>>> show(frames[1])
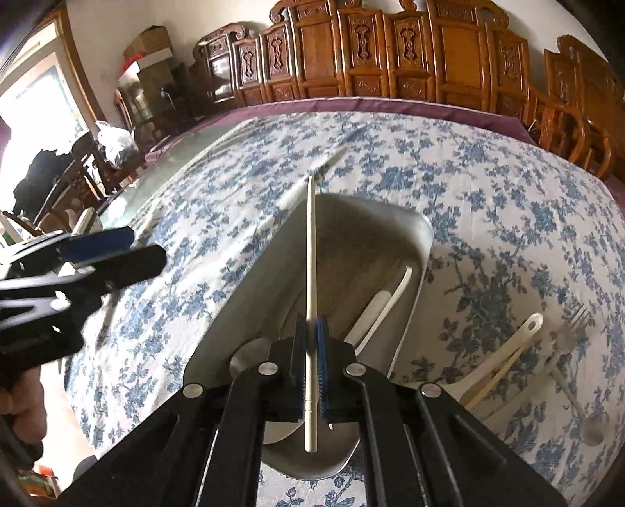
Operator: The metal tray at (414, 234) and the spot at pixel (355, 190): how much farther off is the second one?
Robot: 4.2 inches behind.
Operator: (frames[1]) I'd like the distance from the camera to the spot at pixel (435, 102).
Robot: Depth: 31.7 inches.
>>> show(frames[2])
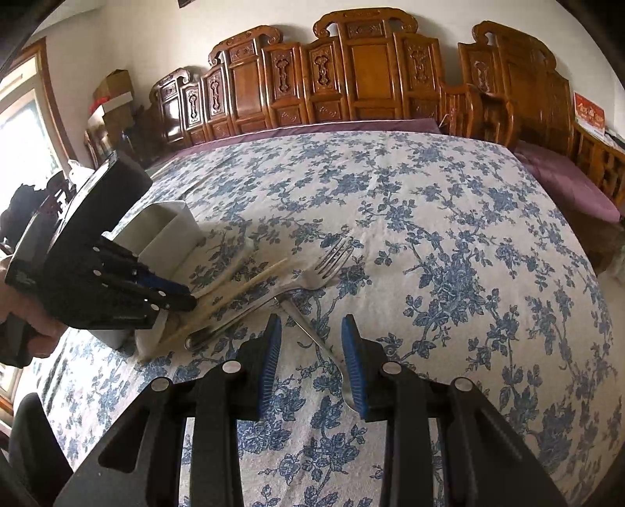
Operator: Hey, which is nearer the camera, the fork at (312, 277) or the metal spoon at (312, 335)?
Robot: The metal spoon.
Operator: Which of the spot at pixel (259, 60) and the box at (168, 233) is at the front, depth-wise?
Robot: The box at (168, 233) is closer to the camera.
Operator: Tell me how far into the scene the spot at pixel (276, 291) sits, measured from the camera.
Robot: Close to 8.7 inches.
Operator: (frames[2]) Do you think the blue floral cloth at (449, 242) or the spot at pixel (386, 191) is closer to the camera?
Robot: The closer one is the blue floral cloth at (449, 242).
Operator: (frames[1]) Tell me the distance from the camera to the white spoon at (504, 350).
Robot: It's about 5.7 inches away.
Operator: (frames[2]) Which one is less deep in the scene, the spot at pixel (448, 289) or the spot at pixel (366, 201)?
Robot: It's the spot at pixel (448, 289).
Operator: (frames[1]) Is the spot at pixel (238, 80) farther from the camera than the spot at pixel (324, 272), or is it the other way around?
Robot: The spot at pixel (238, 80) lies farther out.
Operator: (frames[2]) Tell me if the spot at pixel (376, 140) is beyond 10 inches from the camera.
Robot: yes
